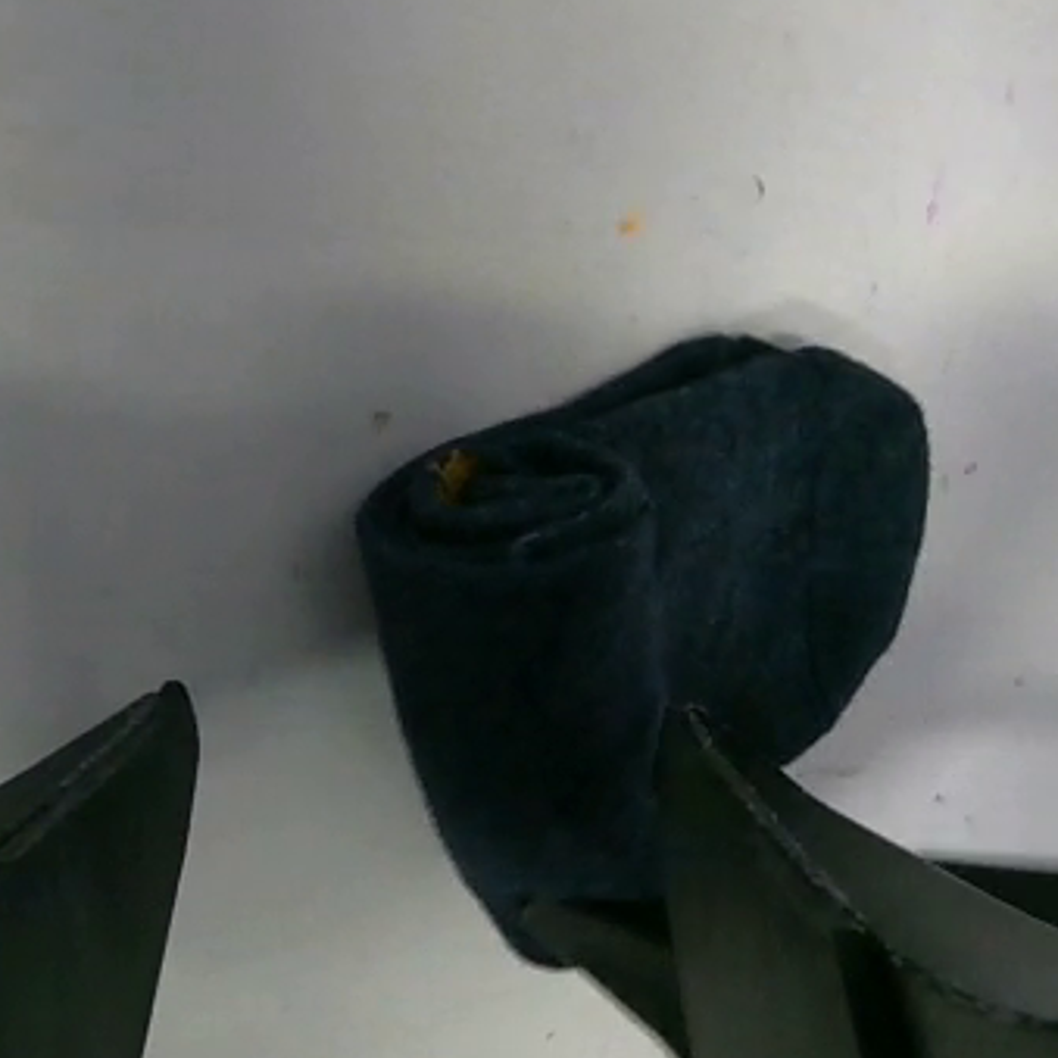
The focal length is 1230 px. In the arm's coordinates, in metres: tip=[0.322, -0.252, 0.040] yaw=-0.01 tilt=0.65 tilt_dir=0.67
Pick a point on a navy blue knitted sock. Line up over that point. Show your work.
Navy blue knitted sock: at (697, 535)
Where the gripper would land: (322, 619)
Gap right in the image ≈ 0.055 m
Gap up in the image ≈ 0.007 m
Image right, in the arm's axes = (cos(yaw), sin(yaw)) = (cos(-0.01), sin(-0.01)) = (1.000, -0.010)
Image up, in the arm's axes = (-sin(yaw), cos(yaw)) = (0.010, 1.000)
Move = gap right · image right + gap up · image up = 0.055 · (1.000, -0.010) + 0.007 · (0.010, 1.000) = (0.055, 0.006) m
Goal = tip + move = (0.322, -0.252) + (0.055, 0.006) = (0.377, -0.246) m
Length of the move = √(0.055² + 0.006²) = 0.055 m
Lined up before the move (within 0.02 m)? 0.055 ≥ 0.02, so no
